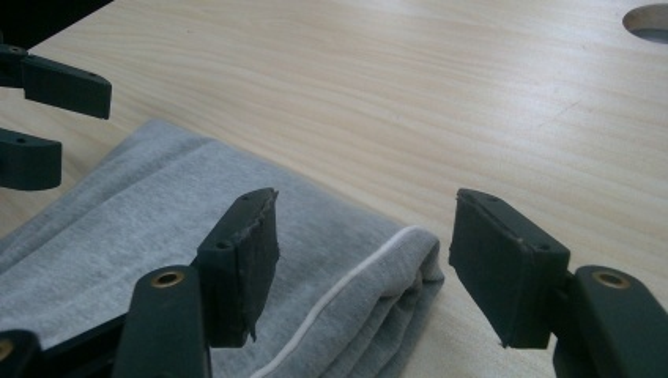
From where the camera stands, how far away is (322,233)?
0.133 m

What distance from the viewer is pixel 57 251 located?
15.9 cm

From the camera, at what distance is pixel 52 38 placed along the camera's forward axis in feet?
1.286

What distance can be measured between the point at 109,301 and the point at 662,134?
0.870 ft

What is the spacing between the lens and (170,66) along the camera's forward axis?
0.305 meters

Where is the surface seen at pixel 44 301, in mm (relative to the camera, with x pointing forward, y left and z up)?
(146, 124, -48)

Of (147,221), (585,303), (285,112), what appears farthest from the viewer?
(285,112)

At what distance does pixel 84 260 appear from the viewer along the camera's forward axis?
154mm

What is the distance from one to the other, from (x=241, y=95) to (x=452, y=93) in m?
0.152

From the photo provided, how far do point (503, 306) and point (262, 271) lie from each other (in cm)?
5.4

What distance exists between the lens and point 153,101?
276 mm

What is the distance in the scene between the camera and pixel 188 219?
0.511ft

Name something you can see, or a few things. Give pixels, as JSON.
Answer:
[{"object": "white cord", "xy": [339, 287]}, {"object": "cloth", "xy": [142, 229]}]

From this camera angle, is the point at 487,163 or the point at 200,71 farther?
the point at 200,71

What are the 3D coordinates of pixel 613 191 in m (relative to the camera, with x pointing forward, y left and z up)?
(0.159, -0.132, -0.001)

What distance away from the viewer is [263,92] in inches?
10.09

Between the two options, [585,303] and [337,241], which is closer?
[585,303]

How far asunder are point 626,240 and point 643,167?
4.5 cm
